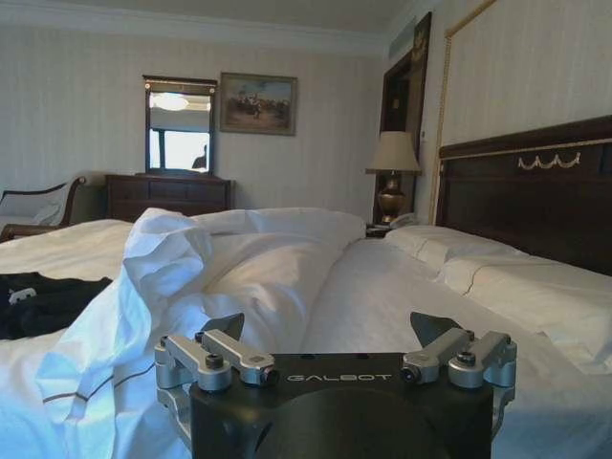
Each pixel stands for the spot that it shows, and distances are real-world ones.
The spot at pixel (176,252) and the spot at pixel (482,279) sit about 40 inches from each other.
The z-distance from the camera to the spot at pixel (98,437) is 17 inches.
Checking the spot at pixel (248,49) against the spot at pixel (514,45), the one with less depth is the spot at pixel (514,45).
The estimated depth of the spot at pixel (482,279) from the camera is 47 inches.
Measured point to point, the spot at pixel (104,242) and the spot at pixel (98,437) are 49 inches apart.
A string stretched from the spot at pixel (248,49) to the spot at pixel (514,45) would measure 110 inches.
